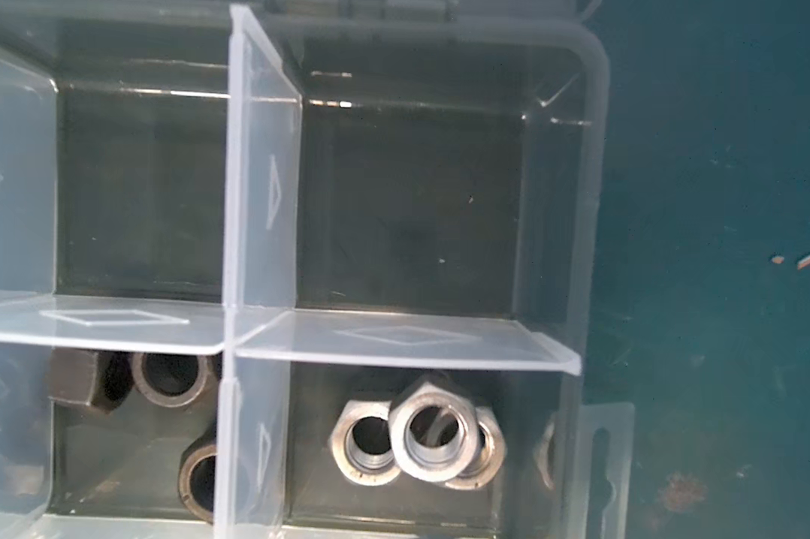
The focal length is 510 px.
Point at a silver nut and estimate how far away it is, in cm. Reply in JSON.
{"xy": [359, 441], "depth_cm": 15.5}
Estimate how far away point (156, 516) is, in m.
0.161
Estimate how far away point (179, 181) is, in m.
0.153
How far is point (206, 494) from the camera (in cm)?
15.2
